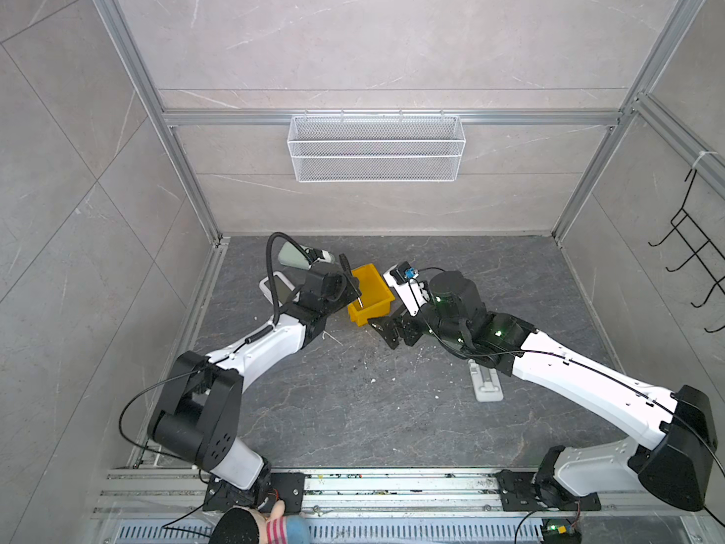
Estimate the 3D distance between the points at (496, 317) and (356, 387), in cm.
45.9
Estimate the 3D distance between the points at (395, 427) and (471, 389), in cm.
21.3
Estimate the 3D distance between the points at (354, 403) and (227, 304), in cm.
47.6
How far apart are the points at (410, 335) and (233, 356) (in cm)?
30.2
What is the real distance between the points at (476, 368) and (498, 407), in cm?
9.9
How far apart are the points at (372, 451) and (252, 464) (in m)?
0.29
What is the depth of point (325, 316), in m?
0.69
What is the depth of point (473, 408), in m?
0.87
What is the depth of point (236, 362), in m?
0.49
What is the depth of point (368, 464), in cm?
79.1
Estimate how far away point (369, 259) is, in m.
1.17
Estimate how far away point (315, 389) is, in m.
0.89
